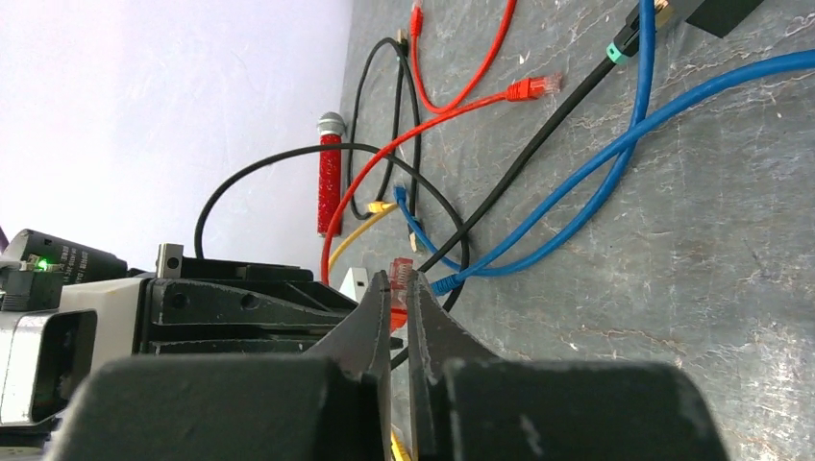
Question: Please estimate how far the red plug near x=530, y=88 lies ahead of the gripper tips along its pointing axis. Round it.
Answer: approximately 0.17 meters

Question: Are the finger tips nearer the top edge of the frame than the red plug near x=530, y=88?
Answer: no

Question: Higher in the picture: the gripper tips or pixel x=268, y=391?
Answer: the gripper tips

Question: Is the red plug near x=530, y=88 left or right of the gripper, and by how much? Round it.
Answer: 0.09 meters right

